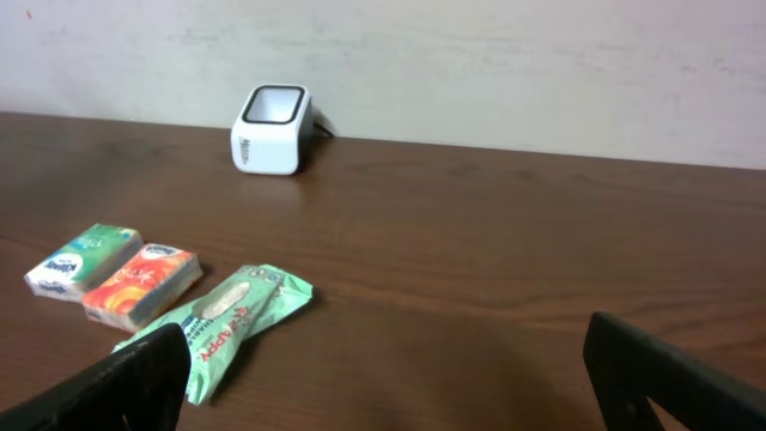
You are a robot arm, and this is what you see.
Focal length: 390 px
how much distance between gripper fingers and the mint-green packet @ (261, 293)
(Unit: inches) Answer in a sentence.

From the fingertips, the distance to the mint-green packet @ (261, 293) comes to 8.6 in.

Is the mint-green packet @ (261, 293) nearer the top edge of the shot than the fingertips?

Yes.

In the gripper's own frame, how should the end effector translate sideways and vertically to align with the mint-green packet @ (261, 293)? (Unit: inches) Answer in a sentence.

The sideways and vertical offset from the gripper's axis to the mint-green packet @ (261, 293) is 3.5 in left and 4.1 in down.

